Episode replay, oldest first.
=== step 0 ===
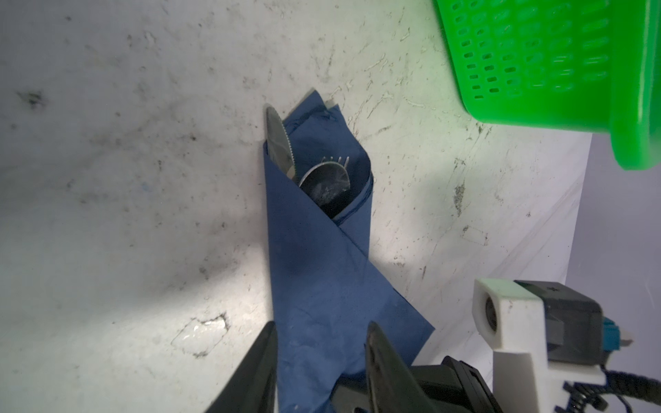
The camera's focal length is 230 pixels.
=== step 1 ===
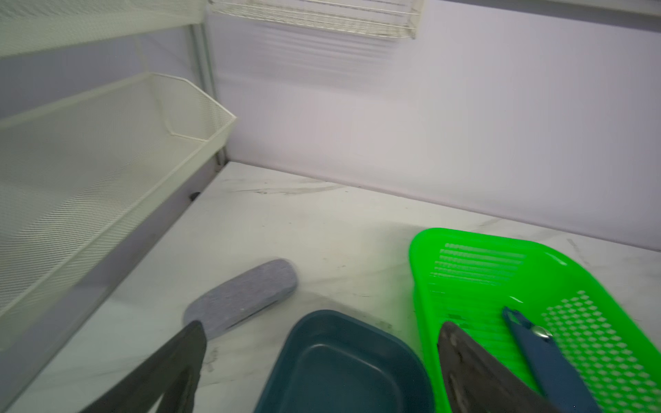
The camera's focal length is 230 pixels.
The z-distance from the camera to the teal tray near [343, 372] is 29.6 centimeters.
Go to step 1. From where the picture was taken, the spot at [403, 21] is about 38.7 centimeters away.
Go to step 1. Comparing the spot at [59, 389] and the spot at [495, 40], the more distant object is the spot at [495, 40].
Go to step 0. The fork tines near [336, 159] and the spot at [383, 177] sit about 4.2 centimeters from each other.
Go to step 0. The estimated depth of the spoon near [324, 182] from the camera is 13.3 centimeters.
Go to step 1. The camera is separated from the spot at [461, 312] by 37.9 centimeters.
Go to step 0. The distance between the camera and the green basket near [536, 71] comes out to 13.2 centimeters.
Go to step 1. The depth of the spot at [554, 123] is 44.8 centimeters.
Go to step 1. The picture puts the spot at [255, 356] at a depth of 30.2 centimeters.
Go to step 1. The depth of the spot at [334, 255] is 43.3 centimeters.
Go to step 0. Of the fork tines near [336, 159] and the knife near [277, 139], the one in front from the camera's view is the knife.
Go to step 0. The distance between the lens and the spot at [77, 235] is 8.9 centimeters.
